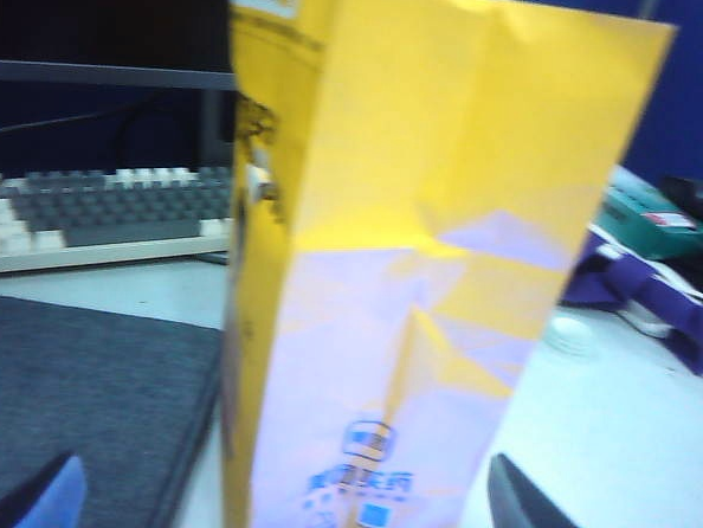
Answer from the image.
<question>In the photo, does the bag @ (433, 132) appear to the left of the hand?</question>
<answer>no</answer>
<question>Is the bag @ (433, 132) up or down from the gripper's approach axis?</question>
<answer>up</answer>
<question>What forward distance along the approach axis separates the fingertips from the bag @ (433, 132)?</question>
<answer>about 8.8 centimeters</answer>
